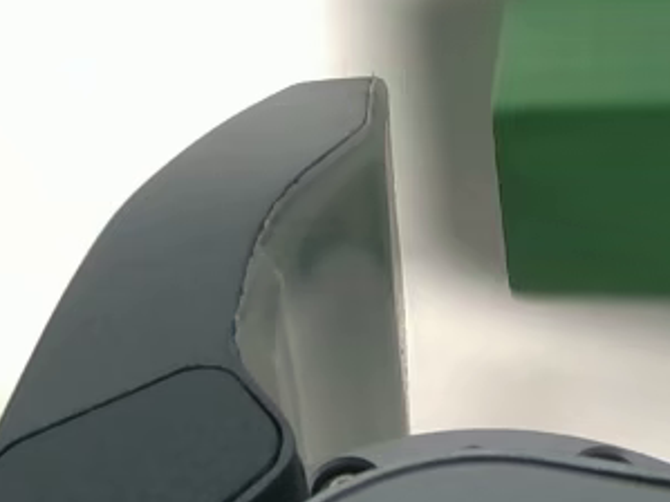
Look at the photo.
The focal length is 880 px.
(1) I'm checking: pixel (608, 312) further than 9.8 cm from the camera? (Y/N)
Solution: Y.
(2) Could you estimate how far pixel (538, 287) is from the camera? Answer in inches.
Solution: Roughly 6 in.
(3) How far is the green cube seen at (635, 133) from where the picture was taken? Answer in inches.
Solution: Roughly 5 in.
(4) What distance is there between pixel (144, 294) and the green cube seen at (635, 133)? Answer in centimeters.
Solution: Roughly 7 cm.
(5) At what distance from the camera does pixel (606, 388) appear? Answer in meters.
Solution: Roughly 0.22 m.
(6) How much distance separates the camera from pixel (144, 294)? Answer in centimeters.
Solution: Roughly 8 cm.
